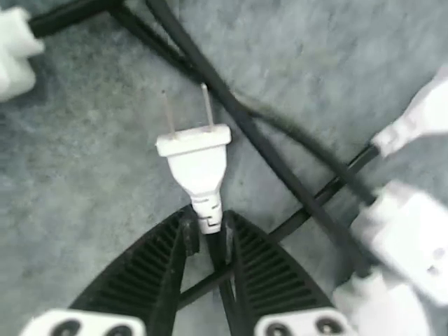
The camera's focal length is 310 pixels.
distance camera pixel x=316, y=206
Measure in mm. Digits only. 120
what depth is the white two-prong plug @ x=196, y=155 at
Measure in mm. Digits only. 103
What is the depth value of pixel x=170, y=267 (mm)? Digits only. 93
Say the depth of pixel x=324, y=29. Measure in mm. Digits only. 111
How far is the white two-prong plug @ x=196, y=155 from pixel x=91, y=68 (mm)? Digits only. 43
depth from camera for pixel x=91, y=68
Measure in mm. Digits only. 101
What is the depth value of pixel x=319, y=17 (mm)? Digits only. 110
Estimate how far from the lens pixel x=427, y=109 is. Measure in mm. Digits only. 116
